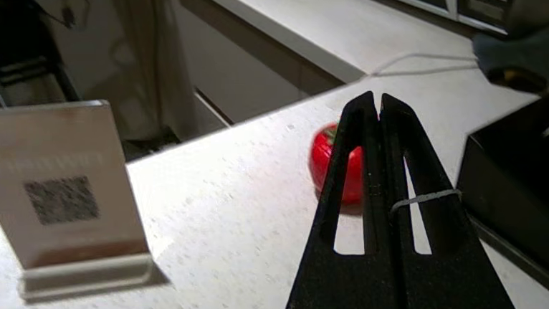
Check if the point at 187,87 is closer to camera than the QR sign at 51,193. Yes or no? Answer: No
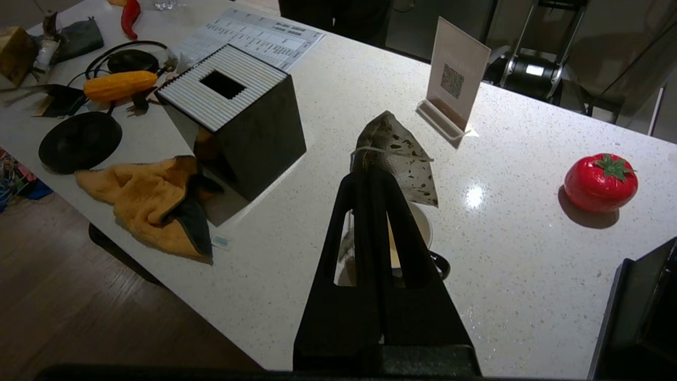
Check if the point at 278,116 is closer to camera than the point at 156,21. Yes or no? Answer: Yes
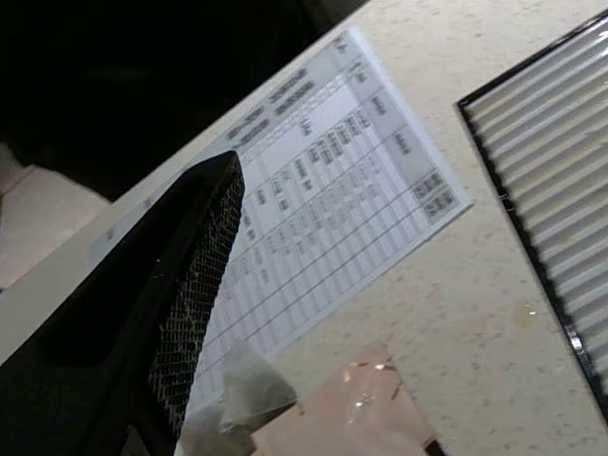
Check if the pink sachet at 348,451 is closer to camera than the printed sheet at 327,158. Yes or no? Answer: Yes
